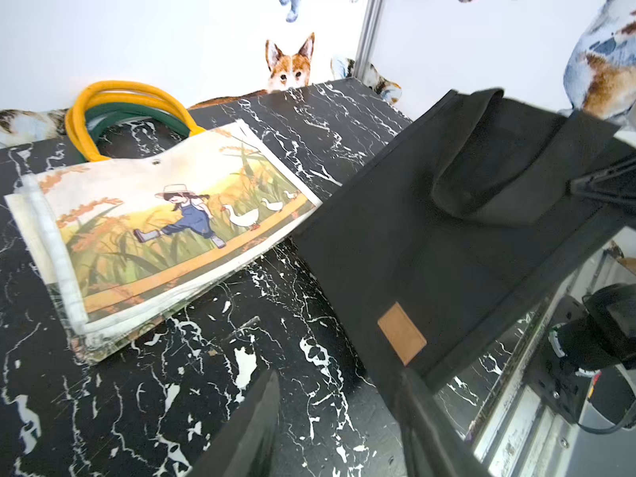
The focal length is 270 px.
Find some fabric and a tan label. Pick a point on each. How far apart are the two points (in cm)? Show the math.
Fabric: at (398, 241), depth ≈ 30.2 cm
Tan label: at (403, 335), depth ≈ 26.7 cm
Difference in the image plane ≈ 8.7 cm
Depth difference = 30.2 − 26.7 = 3.5 cm
Distance = √(difference in the image plane² + depth difference²) = √(8.7² + 3.5²) = 9.4 cm
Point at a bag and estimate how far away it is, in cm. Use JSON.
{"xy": [138, 231], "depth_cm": 35.2}
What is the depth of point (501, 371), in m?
0.37
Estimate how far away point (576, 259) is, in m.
0.22
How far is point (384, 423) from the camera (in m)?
0.30
